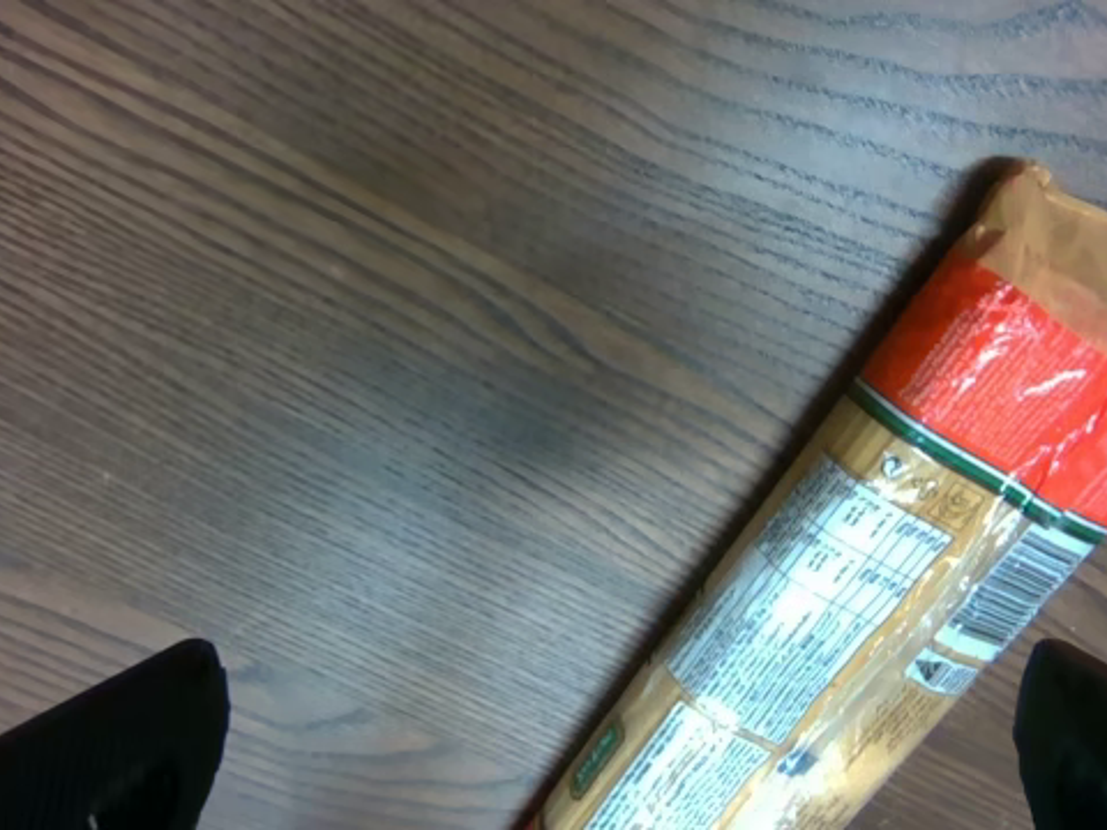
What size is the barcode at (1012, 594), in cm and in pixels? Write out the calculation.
Actual size ≈ 4.3 cm
Edges: (962, 652), (1063, 535)
Size in pixels = √((1063 − 962)² + (652 − 535)²) = 155 px
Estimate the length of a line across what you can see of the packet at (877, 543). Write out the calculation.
Actual size ≈ 7.9 cm
Edges: (785, 476), (1008, 640)
Size in pixels = √((1008 − 785)² + (640 − 476)²) = 277 px
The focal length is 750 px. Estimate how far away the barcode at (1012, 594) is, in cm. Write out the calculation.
Depth = focal length × actual size ÷ size in pixels = 750 × 4.3 ÷ 155 = 20.8 cm
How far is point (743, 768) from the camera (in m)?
0.226
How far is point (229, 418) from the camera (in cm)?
22.3
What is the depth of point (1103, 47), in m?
0.185
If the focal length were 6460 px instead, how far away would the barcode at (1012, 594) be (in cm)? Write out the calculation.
Depth = focal length × actual size ÷ size in pixels = 6460 × 4.3 ÷ 155 = 179.2 cm
